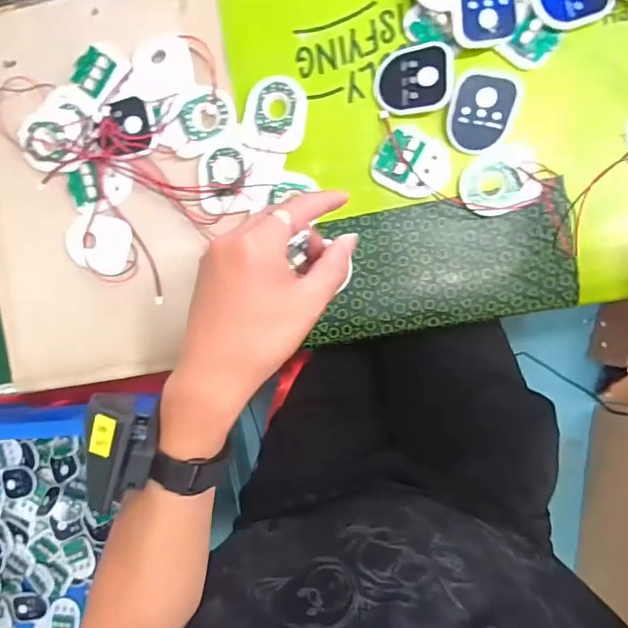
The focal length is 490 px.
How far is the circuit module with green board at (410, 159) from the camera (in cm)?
39.0
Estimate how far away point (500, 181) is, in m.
0.382
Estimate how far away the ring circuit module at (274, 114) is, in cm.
40.1
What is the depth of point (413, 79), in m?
0.383
